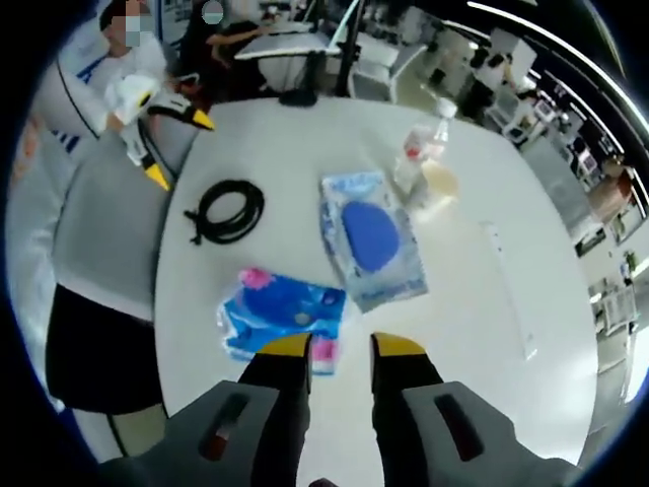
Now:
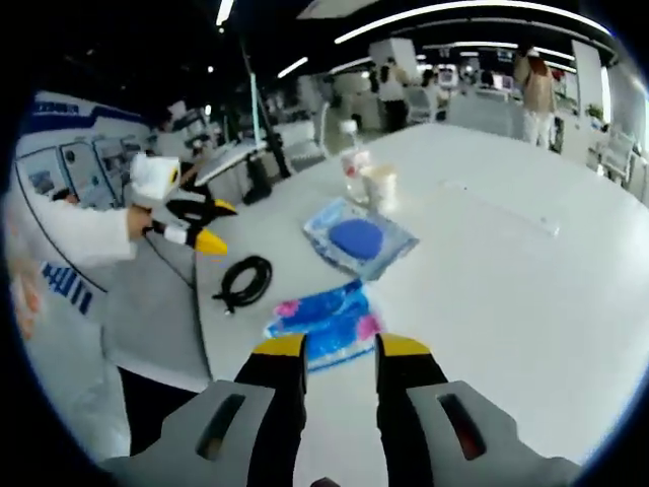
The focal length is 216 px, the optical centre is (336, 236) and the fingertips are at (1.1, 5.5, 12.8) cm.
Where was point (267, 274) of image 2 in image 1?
[254, 215]
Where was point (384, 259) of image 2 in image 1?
[383, 285]
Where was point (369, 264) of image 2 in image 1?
[364, 278]
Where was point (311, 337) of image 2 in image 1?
[265, 333]
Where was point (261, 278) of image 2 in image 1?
[245, 216]
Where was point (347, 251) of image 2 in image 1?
[351, 243]
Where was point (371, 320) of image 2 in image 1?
[330, 347]
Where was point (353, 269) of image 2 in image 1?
[344, 273]
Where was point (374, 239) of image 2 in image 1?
[386, 248]
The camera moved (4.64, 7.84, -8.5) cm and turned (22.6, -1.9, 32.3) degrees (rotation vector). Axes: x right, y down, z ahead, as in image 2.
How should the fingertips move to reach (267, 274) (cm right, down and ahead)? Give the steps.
Match in image 1: (254, 215)
Lens distortion: small
Corrected for the turn = (254, 215) rotated by (-22.6, 1.9, -32.3) degrees = (282, 347)
Shift in y = 347 - 274 = 73 px
Pixels from centre = 347 - 236 = 111 px
Depth = (focal length × move down - pixels from centre × move ahead) / shift = (216 × 7.84 - 111 × (-8.5)) / 73 = (1693.44 - (-943.5)) / 73 = 2636.94 / 73 = 36.1 cm
Right of the camera ≈ -12.2 cm
Down from the camera ≈ 6.6 cm
From the fingertips = (right, down, depth) - fingertips = (-12.2, 6.6, 36.1) - (1.1, 5.5, 12.8) = (-13.3, 1.1, 23.3) cm
Between the fingers? no
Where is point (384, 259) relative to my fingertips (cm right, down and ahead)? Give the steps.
Match in image 1: (383, 285)
Lens distortion: small
Corrected for the turn = (383, 285) rotated by (-22.6, 1.9, -32.3) degrees = (447, 341)
Shift in y = 341 - 259 = 82 px
Pixels from centre = 341 - 236 = 105 px
Depth = (focal length × move down - pixels from centre × move ahead) / shift = (216 × 7.84 - 105 × (-8.5)) / 82 = (1693.44 - (-892.5)) / 82 = 2585.94 / 82 = 31.5 cm
Right of the camera ≈ 7.2 cm
Down from the camera ≈ 3.3 cm
From the fingertips = (right, down, depth) - fingertips = (7.2, 3.3, 31.5) - (1.1, 5.5, 12.8) = (6.1, -2.2, 18.7) cm
Between the fingers? no
